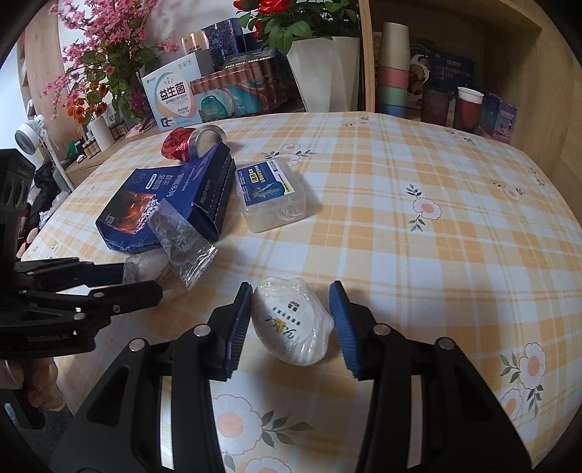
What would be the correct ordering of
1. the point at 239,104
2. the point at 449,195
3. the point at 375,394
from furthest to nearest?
the point at 239,104, the point at 449,195, the point at 375,394

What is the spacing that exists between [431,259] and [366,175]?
120 mm

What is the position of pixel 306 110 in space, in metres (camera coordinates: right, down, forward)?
(0.035, -0.290, 0.476)

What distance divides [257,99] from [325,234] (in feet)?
1.373

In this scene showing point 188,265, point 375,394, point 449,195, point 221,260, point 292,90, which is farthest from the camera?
point 292,90

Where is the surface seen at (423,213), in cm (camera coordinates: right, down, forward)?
(12.2, -1.9, 18.2)

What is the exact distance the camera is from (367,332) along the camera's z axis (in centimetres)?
7.7

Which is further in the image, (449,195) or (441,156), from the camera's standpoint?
(441,156)

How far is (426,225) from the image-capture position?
0.562 ft

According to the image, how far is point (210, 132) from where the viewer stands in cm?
27.3

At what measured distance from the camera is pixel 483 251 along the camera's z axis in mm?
141

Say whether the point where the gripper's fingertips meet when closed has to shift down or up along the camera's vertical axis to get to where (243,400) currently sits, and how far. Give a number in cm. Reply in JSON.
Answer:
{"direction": "down", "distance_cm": 5.8}

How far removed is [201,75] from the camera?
0.483m

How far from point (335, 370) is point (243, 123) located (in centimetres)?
45.2

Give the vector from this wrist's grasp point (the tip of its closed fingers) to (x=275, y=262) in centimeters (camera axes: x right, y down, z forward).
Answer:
(-1.3, -1.5, 3.7)

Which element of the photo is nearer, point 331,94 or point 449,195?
point 449,195

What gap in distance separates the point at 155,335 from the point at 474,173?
0.392m

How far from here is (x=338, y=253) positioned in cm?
16.4

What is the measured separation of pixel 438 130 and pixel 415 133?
2.87 inches

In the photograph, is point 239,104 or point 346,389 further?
point 239,104

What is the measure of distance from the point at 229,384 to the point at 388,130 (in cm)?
39.1

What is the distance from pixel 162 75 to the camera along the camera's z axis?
1.612 feet

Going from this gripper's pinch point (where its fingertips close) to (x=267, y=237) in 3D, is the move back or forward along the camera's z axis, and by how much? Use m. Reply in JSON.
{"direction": "forward", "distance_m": 0.056}

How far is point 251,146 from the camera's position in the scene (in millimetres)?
322

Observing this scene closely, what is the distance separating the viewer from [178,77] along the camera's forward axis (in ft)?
1.611

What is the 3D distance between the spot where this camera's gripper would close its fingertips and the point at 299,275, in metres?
0.028

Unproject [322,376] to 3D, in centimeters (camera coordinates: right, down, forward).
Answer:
(1.7, 8.0, 10.6)
